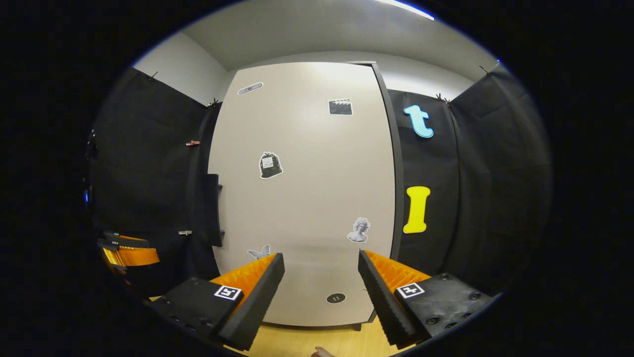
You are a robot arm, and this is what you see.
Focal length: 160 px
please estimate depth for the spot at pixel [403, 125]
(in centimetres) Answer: That's 73.9 centimetres.
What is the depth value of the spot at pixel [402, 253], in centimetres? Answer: Maybe 66.8 centimetres.
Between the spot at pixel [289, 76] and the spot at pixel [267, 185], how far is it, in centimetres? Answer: I get 28.0 centimetres.
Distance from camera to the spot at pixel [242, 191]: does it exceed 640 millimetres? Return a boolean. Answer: False
